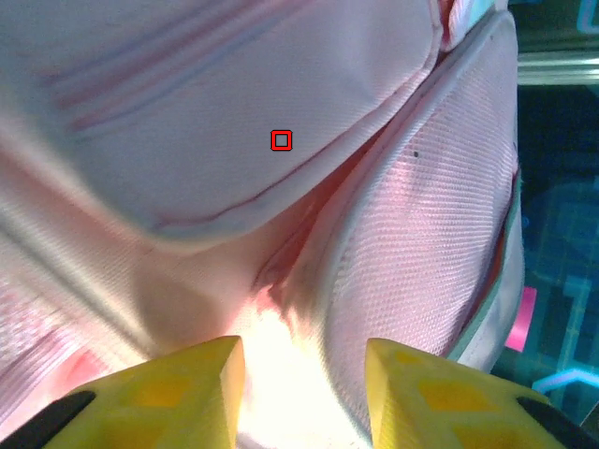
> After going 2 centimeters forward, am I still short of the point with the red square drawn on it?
yes
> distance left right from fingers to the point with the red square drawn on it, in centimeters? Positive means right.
-0.8
